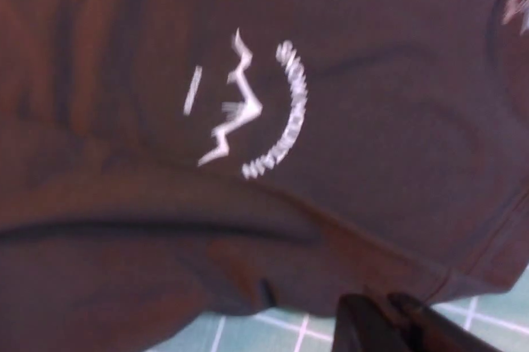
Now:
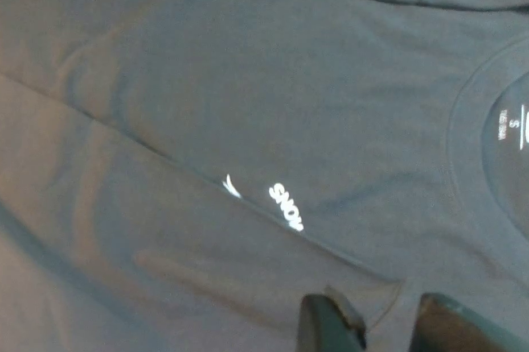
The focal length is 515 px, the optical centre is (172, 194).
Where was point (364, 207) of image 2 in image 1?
[367, 73]
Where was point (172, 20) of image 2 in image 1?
out of view
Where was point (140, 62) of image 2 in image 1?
out of view
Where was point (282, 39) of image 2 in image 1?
out of view
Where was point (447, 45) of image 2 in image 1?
out of view
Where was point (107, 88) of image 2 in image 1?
out of view
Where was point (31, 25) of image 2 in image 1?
out of view
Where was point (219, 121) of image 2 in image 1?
out of view
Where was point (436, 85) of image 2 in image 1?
out of view
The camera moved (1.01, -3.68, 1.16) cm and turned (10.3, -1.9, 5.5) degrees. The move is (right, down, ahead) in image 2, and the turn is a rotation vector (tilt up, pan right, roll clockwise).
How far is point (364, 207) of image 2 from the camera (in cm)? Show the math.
Match in image 1: (367, 73)
Lens distortion: small
Corrected for the turn = (367, 73) rotated by (-10.3, 1.9, -5.5) degrees = (373, 148)
Shift in y = 148 - 207 = -59 px
Pixels from centre = 148 - 194 = -46 px
Depth = (focal length * move down - pixels from centre * move ahead) / shift = (515 * (-3.68) - (-46) * 1.16) / (-59) = (-1895.2 - (-53.36)) / (-59) = -1841.84 / (-59) = 31.2 cm
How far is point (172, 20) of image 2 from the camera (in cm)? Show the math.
Match in image 1: out of view, so can't triangulate
Depth by eye: about 34.4 cm
